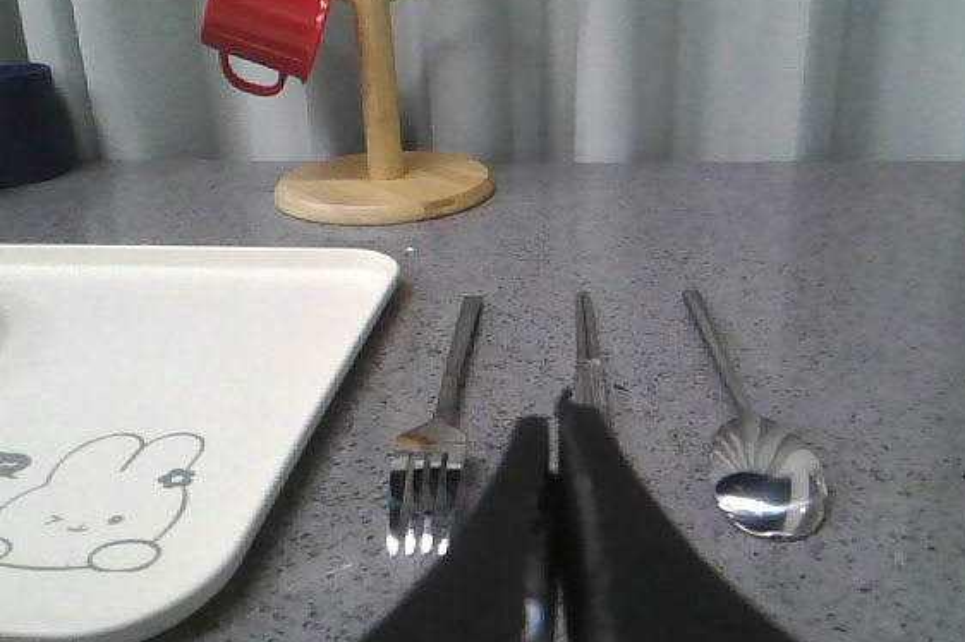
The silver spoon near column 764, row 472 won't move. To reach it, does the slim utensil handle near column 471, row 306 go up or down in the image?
down
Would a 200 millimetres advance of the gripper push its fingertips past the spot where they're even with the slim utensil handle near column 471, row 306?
no
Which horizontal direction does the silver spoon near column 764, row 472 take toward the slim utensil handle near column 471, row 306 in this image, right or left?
left
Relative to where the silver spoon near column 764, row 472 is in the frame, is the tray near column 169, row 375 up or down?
up
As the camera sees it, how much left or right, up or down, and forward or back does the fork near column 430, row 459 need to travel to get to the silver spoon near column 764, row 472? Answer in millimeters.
right: 108; down: 6; forward: 6
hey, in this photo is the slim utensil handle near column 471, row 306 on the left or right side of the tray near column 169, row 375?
right
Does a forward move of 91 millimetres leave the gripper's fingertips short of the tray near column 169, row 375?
yes
